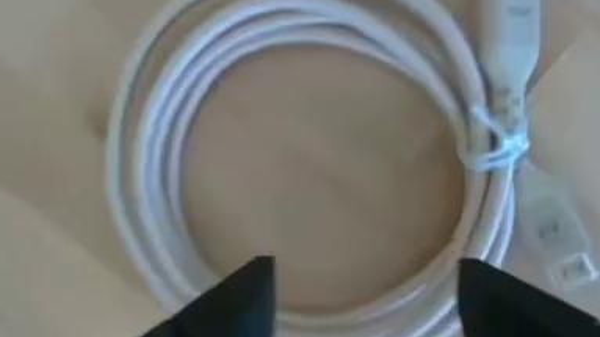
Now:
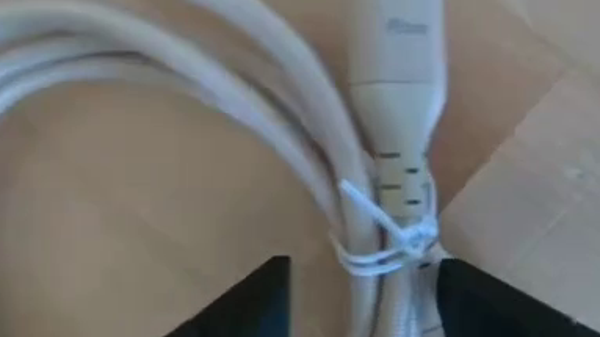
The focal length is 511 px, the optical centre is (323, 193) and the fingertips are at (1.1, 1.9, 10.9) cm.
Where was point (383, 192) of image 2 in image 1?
[496, 112]
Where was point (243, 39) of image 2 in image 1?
[410, 17]
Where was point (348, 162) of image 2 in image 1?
[476, 94]
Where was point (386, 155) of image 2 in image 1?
[499, 90]
